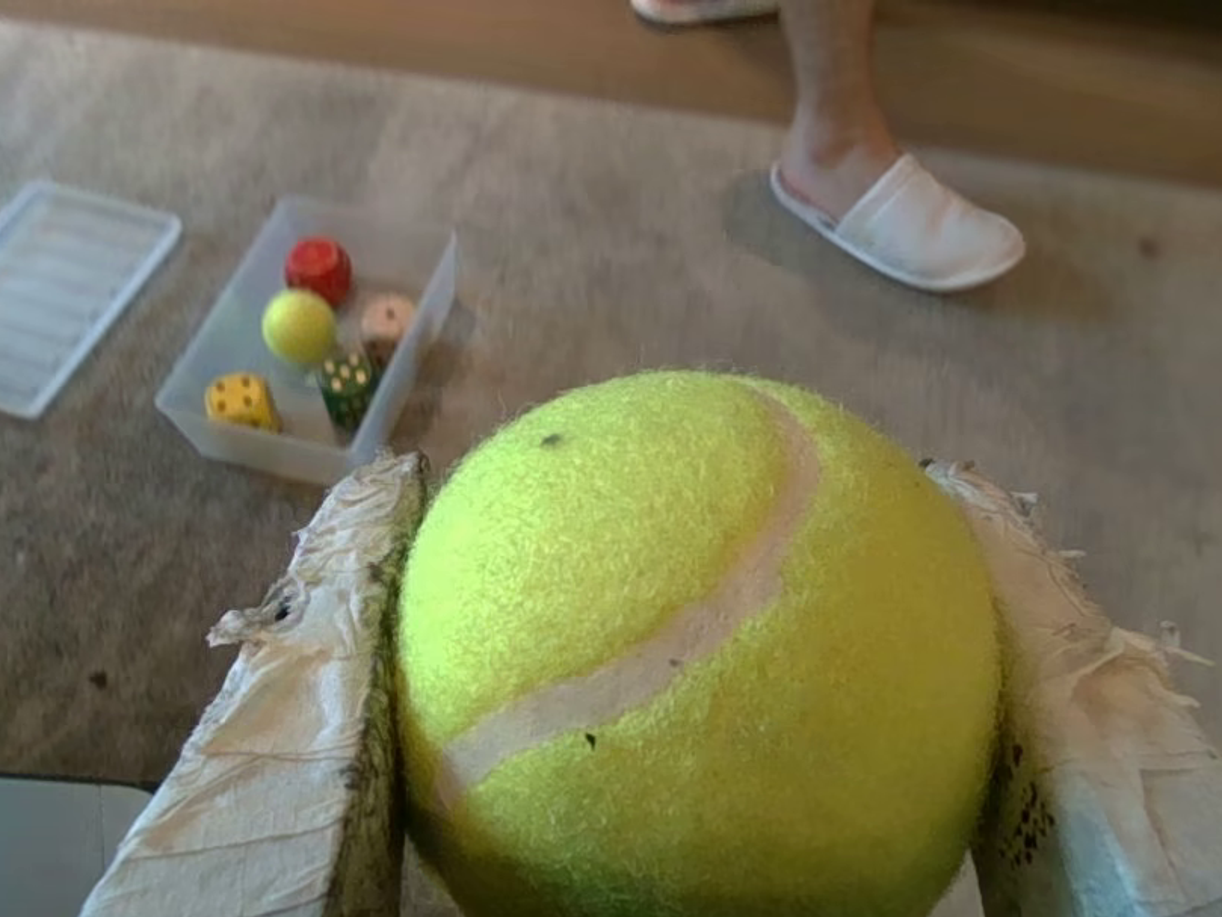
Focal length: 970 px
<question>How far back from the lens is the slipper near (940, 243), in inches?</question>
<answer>approx. 37.6 in</answer>
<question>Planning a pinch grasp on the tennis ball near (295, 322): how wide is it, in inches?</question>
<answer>approx. 2.7 in</answer>
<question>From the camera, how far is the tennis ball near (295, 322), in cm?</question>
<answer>approx. 87.8 cm</answer>
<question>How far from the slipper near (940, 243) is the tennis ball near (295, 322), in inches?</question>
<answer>approx. 24.6 in</answer>
